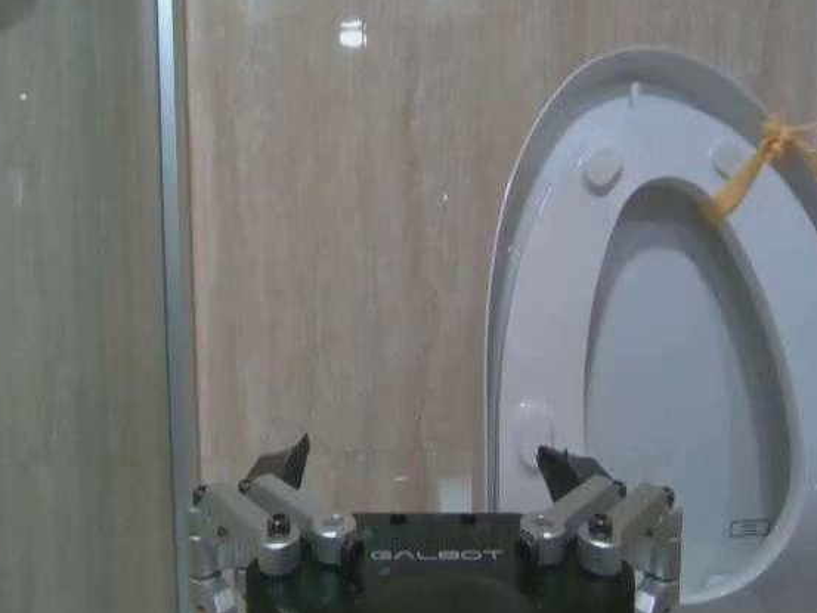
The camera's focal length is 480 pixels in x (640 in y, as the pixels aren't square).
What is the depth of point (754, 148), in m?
0.507
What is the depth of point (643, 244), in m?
0.532
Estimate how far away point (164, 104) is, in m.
0.738
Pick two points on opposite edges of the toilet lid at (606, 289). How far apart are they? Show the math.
Real size ≈ 30.8 cm
Edge pixels: (498, 237), (790, 379)
Size in the image = √((790 − 498)² + (379 − 237)²) = 325 px
